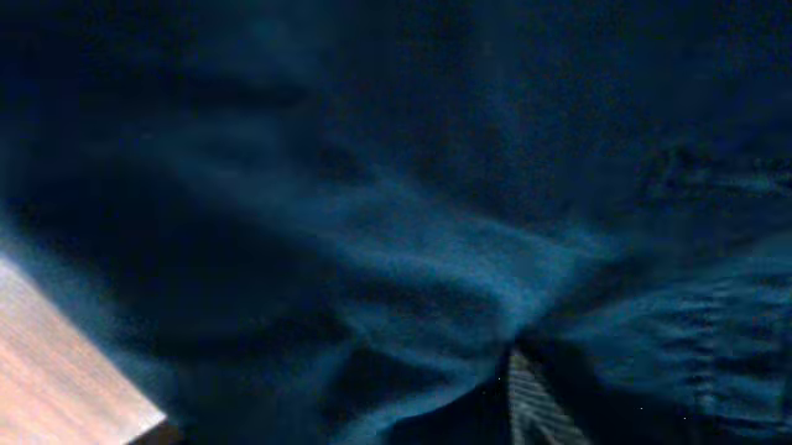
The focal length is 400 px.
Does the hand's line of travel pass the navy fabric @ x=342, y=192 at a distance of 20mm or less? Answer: no
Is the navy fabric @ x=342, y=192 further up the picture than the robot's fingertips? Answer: yes
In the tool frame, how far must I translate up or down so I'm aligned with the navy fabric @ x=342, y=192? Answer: up: 36mm
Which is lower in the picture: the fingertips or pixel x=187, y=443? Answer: pixel x=187, y=443
